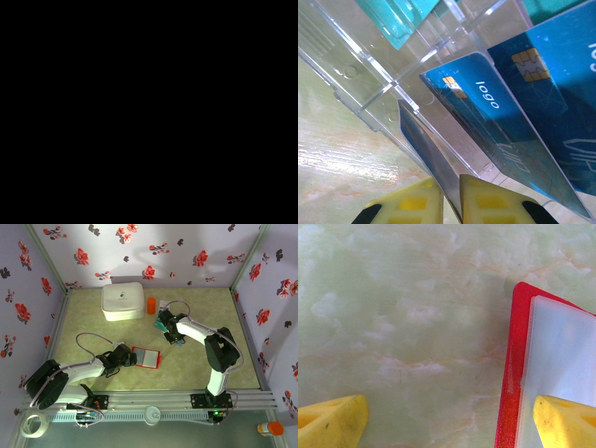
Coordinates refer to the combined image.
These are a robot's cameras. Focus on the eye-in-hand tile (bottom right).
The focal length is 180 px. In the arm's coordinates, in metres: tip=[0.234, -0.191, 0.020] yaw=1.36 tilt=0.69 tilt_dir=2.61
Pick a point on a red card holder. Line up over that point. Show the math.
Red card holder: at (509, 364)
Spot straight below the gripper: (445, 390)
Offset right in the image ≈ 0.038 m
Offset up in the image ≈ 0.015 m
Image right, in the arm's axes = (cos(yaw), sin(yaw)) = (cos(1.36), sin(1.36)) = (0.209, 0.978)
Image up, in the arm's axes = (-sin(yaw), cos(yaw)) = (-0.978, 0.209)
Move = offset right × image right + offset up × image up = 0.038 × (0.209, 0.978) + 0.015 × (-0.978, 0.209) = (-0.007, 0.040) m
Goal = tip + move = (0.234, -0.191) + (-0.007, 0.040) = (0.227, -0.151) m
Length of the move = √((-0.007)² + 0.040²) = 0.041 m
Lined up before moving (within 0.02 m)? 0.041 ≥ 0.02, so no
